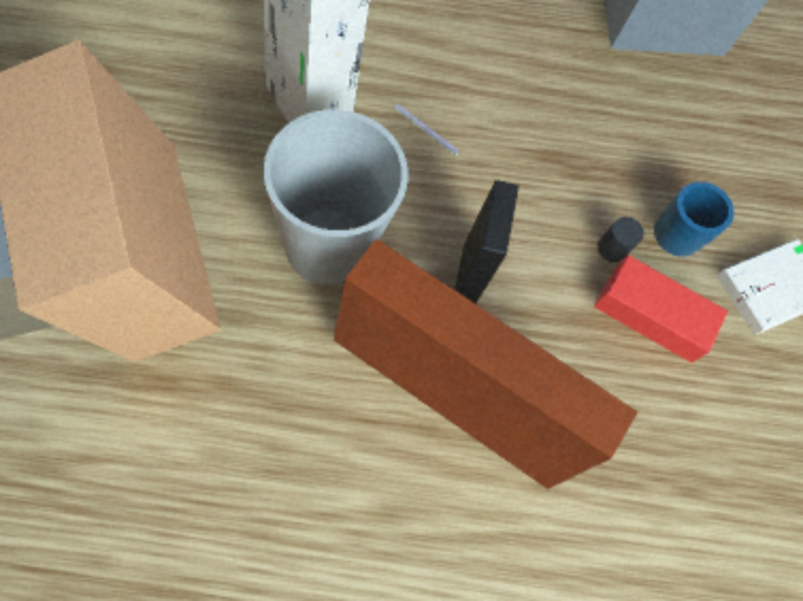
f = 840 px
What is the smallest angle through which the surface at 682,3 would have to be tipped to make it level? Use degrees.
90
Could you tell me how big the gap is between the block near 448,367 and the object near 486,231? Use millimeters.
31
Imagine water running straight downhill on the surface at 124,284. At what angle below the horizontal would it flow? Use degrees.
90
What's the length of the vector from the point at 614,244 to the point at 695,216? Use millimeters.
61
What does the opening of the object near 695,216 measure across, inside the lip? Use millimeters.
25
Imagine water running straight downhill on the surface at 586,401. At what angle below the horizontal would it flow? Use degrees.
0
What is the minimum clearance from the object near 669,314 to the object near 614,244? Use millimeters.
4
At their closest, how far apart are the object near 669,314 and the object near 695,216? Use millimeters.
26
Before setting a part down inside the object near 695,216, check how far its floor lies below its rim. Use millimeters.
29
